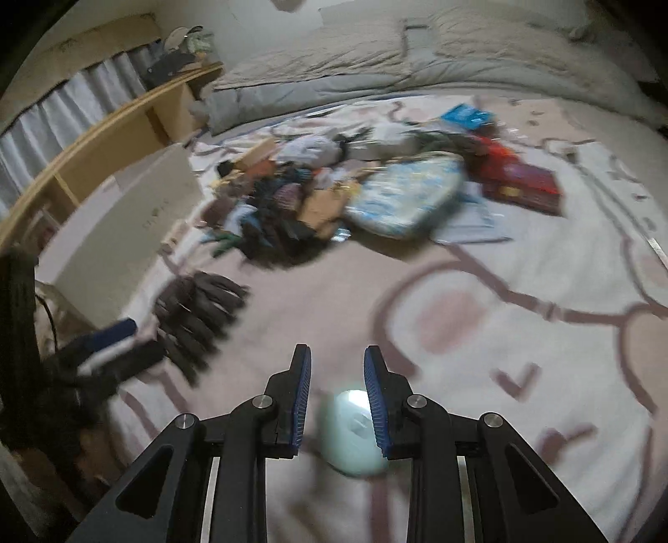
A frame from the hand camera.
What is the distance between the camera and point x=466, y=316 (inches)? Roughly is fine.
6
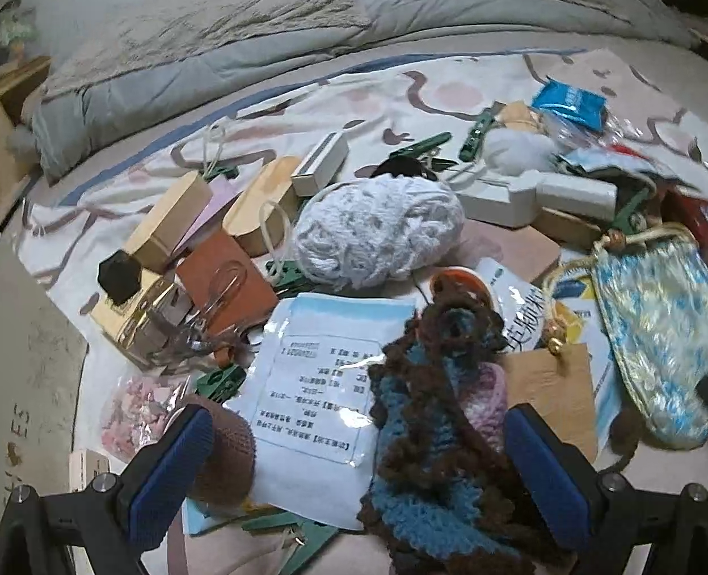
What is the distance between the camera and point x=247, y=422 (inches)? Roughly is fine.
5
